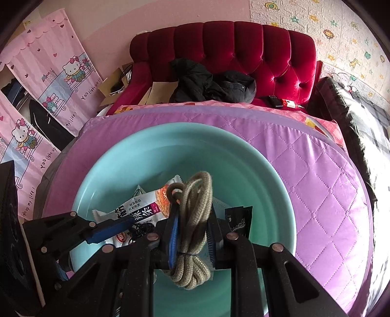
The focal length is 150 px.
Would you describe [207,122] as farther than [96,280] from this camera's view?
Yes

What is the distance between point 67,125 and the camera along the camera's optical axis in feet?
2.870

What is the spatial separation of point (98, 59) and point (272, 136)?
5.129 feet

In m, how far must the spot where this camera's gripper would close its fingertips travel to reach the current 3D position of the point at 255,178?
0.072

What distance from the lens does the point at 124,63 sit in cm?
98.6

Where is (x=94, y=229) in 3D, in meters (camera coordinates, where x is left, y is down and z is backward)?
(0.097, 0.059, -0.116)

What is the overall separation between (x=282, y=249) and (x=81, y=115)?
147.5 cm

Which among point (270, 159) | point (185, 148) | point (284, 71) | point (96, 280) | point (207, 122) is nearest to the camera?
point (96, 280)

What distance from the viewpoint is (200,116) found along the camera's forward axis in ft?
1.008

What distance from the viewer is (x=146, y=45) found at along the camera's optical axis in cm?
71.1

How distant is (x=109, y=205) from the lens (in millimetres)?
203

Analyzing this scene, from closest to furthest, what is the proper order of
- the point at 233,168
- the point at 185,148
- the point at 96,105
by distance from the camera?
the point at 233,168 → the point at 185,148 → the point at 96,105

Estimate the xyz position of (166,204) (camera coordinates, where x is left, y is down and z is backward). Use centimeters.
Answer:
(3.2, 4.4, -18.0)

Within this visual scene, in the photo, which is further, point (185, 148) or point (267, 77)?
point (267, 77)

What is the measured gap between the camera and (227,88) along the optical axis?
2.245ft

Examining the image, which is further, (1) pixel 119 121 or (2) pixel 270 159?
(1) pixel 119 121

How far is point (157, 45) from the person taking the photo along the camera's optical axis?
0.707m

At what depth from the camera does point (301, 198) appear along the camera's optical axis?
0.191 m

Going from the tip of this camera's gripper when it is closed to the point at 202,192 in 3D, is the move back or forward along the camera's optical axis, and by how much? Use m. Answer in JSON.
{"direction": "back", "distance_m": 0.031}

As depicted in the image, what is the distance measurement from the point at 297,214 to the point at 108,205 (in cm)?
29.3

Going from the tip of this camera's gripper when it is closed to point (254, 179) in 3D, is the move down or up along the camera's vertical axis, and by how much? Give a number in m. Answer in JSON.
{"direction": "up", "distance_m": 0.025}

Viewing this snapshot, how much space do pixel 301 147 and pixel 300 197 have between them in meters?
0.102

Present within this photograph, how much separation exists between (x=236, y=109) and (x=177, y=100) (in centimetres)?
50.2

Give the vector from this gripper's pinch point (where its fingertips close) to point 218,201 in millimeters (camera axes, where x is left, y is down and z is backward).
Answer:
(-35, 9, -75)

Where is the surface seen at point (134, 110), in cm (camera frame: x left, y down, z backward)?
(15.6, -16.1, -36.5)

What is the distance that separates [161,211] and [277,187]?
0.133m

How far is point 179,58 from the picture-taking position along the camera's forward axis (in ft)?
2.458
